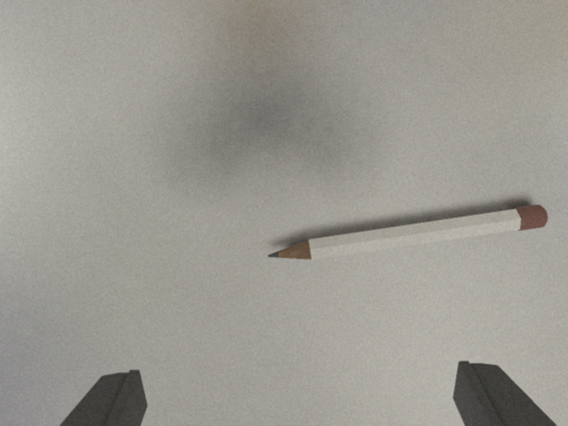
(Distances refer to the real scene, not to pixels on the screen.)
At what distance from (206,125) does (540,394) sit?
178 millimetres

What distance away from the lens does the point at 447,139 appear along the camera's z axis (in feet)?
0.460

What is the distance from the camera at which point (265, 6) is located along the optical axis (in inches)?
4.80

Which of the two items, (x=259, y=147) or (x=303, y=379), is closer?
(x=259, y=147)

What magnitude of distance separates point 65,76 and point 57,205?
0.042 meters

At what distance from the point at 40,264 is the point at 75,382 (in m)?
0.055

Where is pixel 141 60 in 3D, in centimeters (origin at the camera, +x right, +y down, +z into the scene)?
(-4.1, -4.4, 12.6)

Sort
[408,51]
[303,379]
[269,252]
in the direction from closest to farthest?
1. [408,51]
2. [269,252]
3. [303,379]

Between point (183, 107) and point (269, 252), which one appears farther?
point (269, 252)

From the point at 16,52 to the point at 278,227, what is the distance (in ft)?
0.304

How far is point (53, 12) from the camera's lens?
120mm

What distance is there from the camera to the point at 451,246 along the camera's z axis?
0.156m

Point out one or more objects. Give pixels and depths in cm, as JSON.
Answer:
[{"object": "pencil", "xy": [417, 233], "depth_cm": 14.5}]

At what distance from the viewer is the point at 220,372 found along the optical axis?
0.576 ft

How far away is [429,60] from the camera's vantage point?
5.12 inches

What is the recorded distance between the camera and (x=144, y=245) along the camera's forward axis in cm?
15.1

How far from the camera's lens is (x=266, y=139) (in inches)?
5.41

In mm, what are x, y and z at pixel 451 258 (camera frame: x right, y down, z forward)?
(60, 16, 159)
